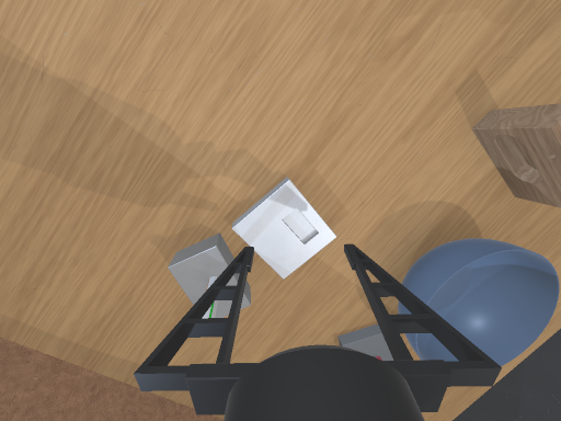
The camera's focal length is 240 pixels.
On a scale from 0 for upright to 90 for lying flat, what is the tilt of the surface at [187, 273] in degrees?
90°
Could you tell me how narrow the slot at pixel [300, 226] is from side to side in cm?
1.8 cm
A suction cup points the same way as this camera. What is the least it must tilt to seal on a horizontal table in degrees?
19°
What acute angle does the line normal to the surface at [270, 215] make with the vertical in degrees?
0°
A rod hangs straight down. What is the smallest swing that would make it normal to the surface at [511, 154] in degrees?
0°
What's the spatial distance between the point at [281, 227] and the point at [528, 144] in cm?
22.0 cm
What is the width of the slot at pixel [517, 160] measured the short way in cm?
2.5 cm
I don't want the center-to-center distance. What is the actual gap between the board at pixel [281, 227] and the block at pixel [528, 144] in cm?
16.9 cm
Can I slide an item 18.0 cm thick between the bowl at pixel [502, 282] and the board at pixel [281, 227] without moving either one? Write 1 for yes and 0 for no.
0
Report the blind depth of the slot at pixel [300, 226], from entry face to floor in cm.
0.5 cm
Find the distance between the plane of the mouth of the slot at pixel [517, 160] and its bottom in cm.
1.6 cm
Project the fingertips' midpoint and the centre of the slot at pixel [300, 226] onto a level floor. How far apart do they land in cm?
1.1 cm
